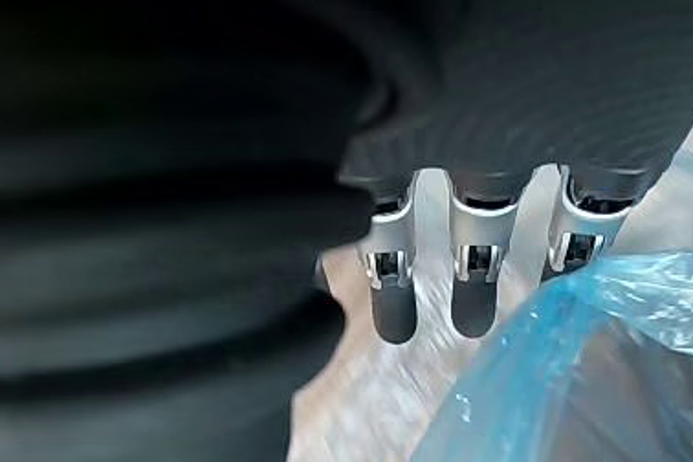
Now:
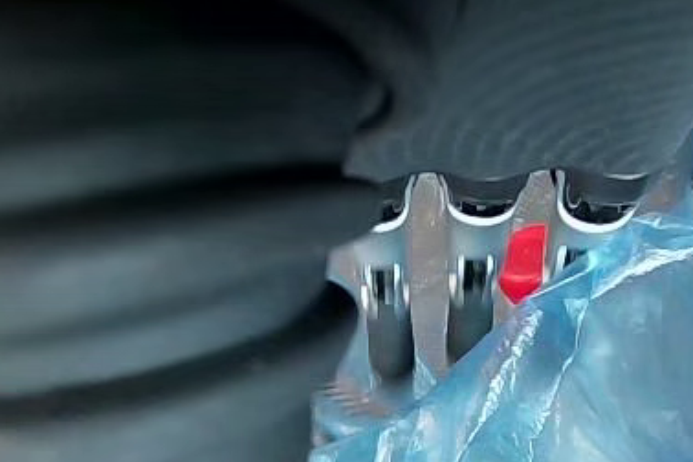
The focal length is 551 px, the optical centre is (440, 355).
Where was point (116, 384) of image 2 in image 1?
on the gripper
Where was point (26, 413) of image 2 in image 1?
on the gripper
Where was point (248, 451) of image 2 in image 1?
on the gripper
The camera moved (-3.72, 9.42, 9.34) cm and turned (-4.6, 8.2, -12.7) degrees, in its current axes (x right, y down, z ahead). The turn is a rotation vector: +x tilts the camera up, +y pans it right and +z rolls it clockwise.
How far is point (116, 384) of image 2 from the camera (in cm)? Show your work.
Match in image 1: it moves with the camera, so can't triangulate
Depth: about 5.4 cm
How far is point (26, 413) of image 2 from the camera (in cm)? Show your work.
Match in image 1: it moves with the camera, so can't triangulate
Depth: about 5.3 cm
